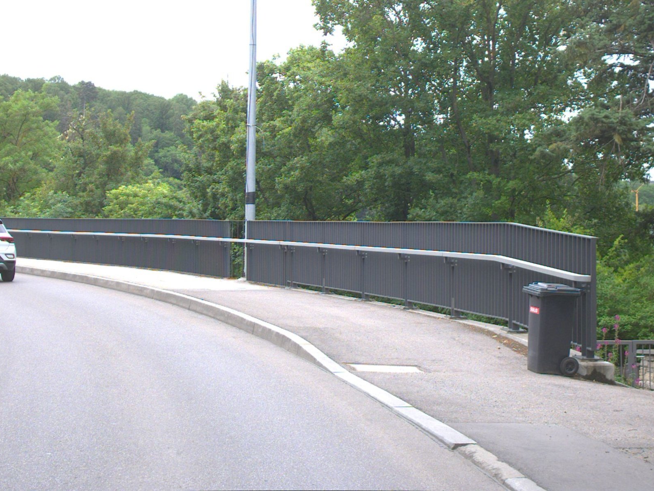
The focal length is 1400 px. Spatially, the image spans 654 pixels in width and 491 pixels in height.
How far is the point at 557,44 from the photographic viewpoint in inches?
1184

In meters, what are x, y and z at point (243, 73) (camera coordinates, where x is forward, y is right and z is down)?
(40.61, -2.42, -4.95)

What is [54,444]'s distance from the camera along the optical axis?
9.57 m

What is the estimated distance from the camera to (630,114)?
2551cm

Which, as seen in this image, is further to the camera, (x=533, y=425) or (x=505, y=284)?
(x=505, y=284)

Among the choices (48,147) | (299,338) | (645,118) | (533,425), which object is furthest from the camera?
(48,147)

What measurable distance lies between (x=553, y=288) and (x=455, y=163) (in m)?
15.1

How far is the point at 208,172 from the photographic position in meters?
39.7

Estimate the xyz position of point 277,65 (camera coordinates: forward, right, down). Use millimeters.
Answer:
(34896, -1231, -4464)

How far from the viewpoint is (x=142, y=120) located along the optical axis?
4885 centimetres

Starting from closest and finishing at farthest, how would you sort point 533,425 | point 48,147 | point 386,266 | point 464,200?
point 533,425
point 386,266
point 464,200
point 48,147

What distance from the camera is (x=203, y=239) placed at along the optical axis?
3350 cm

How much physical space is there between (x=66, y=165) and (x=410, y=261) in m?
42.2

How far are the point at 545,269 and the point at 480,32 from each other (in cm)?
1692

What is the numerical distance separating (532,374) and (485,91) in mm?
18900

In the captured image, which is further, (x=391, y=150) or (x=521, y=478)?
(x=391, y=150)

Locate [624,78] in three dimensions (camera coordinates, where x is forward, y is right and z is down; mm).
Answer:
(26918, 5701, -3170)

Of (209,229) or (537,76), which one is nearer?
(537,76)

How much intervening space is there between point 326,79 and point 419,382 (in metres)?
19.5

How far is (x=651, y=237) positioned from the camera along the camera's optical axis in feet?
92.3

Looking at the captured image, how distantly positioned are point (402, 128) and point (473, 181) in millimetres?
3172

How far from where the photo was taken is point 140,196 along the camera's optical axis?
45.5m

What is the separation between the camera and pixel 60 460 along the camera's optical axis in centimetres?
905
